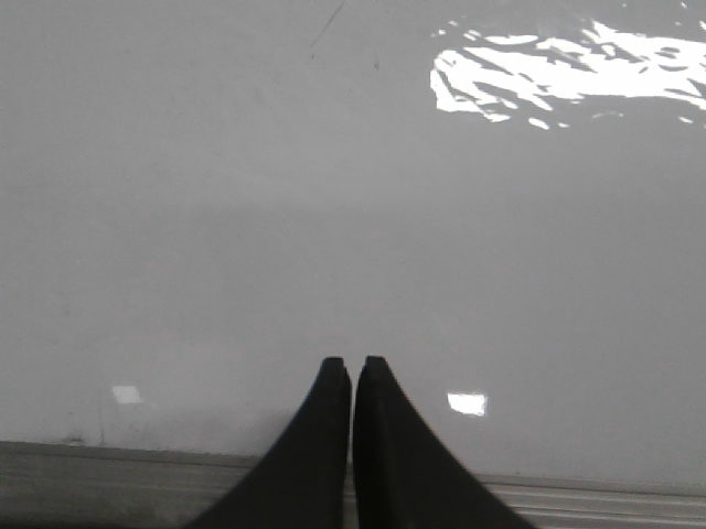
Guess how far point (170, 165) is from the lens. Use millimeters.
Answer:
Roughly 165 mm
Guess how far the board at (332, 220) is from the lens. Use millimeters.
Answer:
Roughly 158 mm
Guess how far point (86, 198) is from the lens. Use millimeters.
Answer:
Roughly 166 mm
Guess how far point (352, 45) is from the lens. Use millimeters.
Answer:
Roughly 165 mm
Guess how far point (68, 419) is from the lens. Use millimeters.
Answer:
Roughly 157 mm
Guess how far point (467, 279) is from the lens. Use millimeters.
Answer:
Roughly 152 mm
